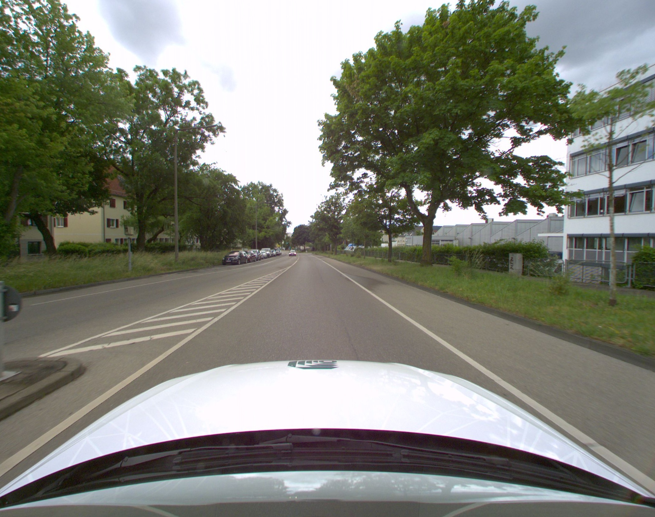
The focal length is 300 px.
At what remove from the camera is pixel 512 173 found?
50.0ft

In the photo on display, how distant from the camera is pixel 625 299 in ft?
23.8

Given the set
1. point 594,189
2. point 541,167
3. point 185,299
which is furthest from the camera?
point 594,189

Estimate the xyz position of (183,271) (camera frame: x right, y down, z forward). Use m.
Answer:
(-11.00, 0.95, 22.16)

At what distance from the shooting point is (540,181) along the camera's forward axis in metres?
12.8

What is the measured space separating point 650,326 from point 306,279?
38.5 feet

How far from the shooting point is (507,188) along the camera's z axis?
16.6 metres

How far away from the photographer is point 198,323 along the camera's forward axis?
6290mm

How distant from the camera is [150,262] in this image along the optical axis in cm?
2095

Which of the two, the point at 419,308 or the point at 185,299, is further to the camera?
the point at 185,299

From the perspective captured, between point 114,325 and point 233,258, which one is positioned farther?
point 233,258

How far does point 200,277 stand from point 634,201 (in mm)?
32100

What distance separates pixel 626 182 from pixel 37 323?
3527 centimetres

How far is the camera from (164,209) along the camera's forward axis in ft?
95.1

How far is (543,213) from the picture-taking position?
14.3 meters

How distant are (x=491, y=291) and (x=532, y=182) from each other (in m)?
9.19

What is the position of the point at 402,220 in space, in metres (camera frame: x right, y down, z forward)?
(6.06, -3.09, 24.97)

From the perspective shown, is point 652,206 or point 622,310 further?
point 652,206

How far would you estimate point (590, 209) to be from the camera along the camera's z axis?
1157 inches

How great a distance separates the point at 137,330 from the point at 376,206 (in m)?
21.0

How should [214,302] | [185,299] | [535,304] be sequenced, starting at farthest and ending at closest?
[185,299] → [214,302] → [535,304]

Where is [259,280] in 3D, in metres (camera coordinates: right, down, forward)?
(-3.49, 1.08, 14.89)

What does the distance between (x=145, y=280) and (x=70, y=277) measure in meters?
3.89
